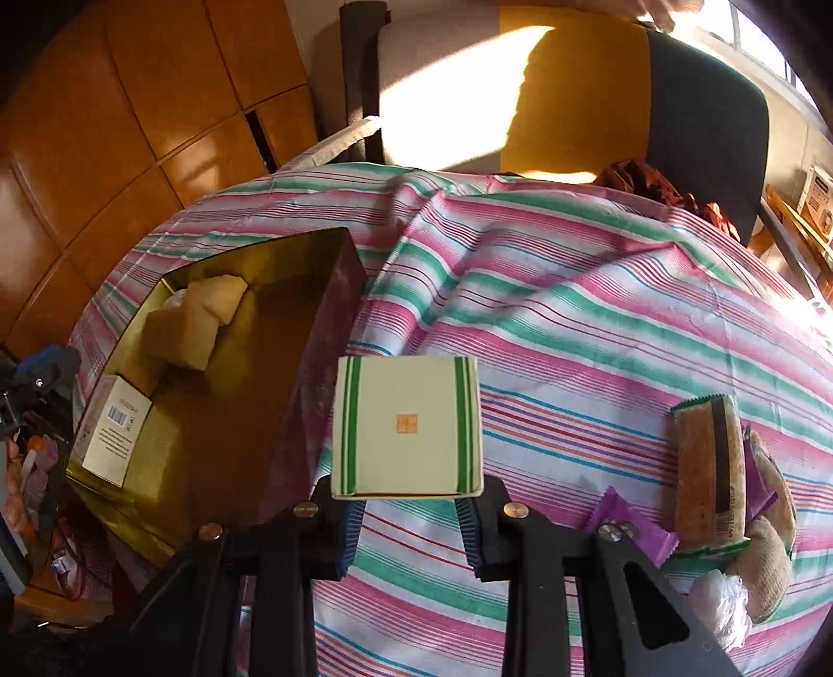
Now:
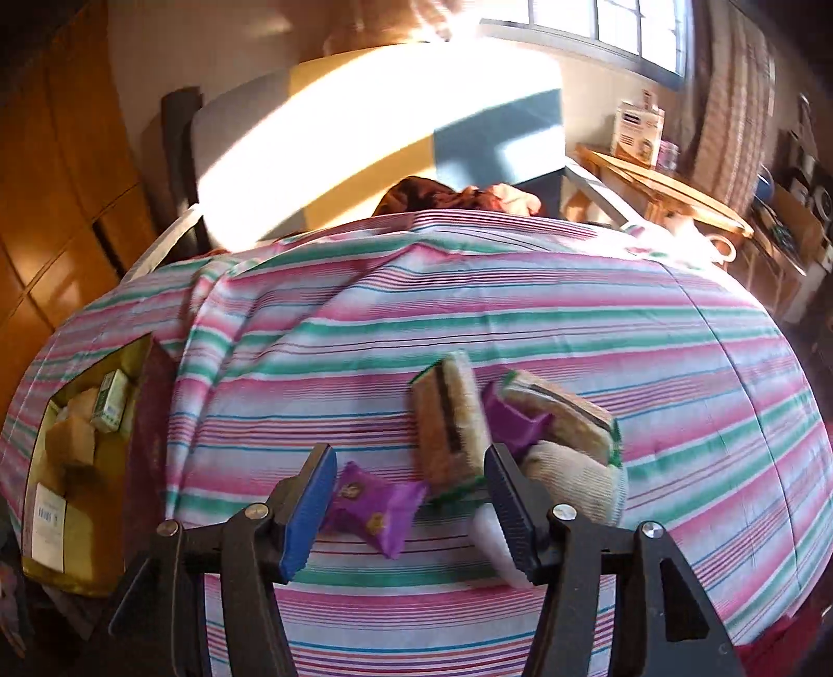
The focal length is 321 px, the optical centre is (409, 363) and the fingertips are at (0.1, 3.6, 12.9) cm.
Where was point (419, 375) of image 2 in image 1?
[688, 405]
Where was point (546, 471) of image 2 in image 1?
[764, 550]
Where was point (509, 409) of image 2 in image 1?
[759, 478]
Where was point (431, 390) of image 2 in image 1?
[705, 430]
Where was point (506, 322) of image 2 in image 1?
[743, 370]
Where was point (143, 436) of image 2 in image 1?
[306, 359]
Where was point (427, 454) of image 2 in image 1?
[686, 502]
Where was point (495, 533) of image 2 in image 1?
[720, 604]
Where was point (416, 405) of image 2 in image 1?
[679, 438]
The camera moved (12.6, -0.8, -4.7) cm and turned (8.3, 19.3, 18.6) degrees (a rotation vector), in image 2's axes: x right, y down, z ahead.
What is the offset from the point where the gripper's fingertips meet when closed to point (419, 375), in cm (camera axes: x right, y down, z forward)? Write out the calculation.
Match in image 1: (688, 405)
Lens distortion: too large to triangulate
Depth by eye ≈ 25.6 cm
Right of the camera = (x - centre x) × depth / focal length = (419 - 409) × 25.6 / 321 = 0.8 cm
Down from the camera = (y - centre y) × depth / focal length = (375 - 363) × 25.6 / 321 = 1.0 cm
From the fingertips = (right, down, depth) - fingertips = (0.8, 1.0, 25.6) - (0.1, 3.6, 12.9) = (0.7, -2.6, 12.7) cm
Between the fingers? no
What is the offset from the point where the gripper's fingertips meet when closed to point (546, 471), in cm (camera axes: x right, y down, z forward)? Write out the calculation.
Match in image 1: (764, 550)
Lens distortion: too large to triangulate
Depth by eye ≈ 17.6 cm
Right of the camera ≈ 8.4 cm
Down from the camera ≈ 6.6 cm
From the fingertips = (right, down, depth) - fingertips = (8.4, 6.6, 17.6) - (0.1, 3.6, 12.9) = (8.3, 3.0, 4.7) cm
Between the fingers? no
